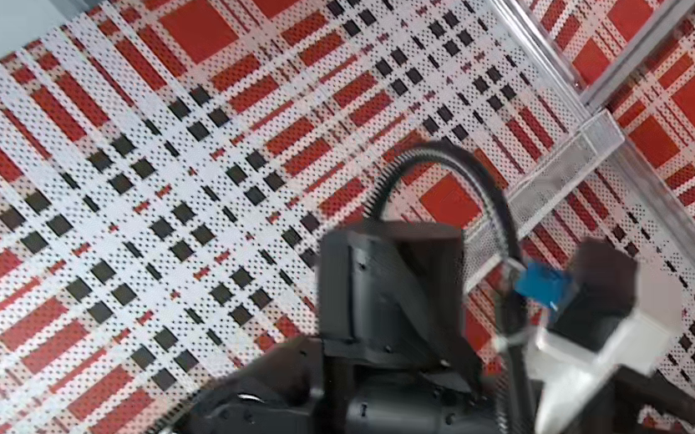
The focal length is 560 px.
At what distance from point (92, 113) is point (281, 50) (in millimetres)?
239

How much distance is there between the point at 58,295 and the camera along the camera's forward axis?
755 mm

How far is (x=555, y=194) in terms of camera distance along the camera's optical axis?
0.80m

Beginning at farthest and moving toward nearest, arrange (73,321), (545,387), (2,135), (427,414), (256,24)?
(256,24)
(2,135)
(73,321)
(427,414)
(545,387)

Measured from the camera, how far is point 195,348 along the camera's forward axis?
2.442ft

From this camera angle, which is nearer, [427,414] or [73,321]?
[427,414]

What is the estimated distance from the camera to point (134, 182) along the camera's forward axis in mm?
800

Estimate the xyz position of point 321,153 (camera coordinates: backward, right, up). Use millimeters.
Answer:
(-834, -26, 77)

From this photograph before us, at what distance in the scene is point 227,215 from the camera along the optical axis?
0.80 m

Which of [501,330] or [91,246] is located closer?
[501,330]

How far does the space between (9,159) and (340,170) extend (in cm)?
36.1

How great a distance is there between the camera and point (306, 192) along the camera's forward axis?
32.08 inches

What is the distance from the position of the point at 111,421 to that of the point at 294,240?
28.3 centimetres

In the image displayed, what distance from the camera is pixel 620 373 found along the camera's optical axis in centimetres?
24.4

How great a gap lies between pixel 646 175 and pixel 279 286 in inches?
23.47

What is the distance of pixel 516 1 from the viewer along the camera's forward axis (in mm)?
918

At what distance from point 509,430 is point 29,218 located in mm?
687

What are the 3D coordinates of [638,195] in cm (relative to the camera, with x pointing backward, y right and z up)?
(-86.8, 48.1, 4.2)

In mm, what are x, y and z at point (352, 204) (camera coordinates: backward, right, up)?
(-817, 14, 13)

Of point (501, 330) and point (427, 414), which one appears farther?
point (427, 414)

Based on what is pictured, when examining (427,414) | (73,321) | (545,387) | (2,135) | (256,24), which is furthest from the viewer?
(256,24)

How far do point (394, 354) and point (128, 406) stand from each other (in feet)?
1.77

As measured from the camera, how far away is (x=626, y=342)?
0.616 ft
